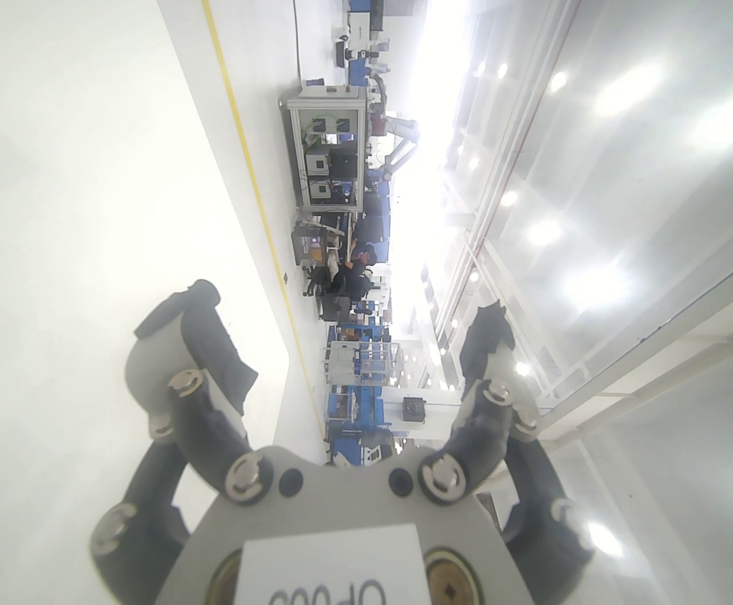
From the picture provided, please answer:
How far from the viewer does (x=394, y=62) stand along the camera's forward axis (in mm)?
4531

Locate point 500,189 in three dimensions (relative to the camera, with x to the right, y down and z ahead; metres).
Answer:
(2.782, -2.091, 4.810)

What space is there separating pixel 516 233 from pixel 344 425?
17.362ft

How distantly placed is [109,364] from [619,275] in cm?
486.0

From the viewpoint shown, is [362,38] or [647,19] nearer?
[647,19]

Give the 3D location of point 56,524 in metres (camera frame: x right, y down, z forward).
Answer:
(-0.264, 0.200, 0.227)

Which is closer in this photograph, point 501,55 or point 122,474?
point 122,474

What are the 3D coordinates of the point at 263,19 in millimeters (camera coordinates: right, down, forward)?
(-709, -2222, 2023)

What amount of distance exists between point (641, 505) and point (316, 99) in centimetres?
640.2

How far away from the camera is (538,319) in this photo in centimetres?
481.2

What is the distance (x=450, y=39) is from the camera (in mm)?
4409

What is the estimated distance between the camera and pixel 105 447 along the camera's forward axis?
272 mm

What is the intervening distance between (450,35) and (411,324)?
5850 mm

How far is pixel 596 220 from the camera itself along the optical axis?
3.411m

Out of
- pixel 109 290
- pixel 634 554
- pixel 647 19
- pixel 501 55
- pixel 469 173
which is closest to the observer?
pixel 109 290

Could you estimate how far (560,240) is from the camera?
3980 millimetres

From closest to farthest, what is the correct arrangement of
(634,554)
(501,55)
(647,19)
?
1. (647,19)
2. (634,554)
3. (501,55)

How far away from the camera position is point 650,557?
3163 millimetres

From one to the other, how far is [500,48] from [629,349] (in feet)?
16.870

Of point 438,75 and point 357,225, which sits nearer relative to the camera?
point 357,225

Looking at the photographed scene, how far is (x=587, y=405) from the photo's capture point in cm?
428.3

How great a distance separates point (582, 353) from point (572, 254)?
1.746 meters

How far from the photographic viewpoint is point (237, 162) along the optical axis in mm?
1791
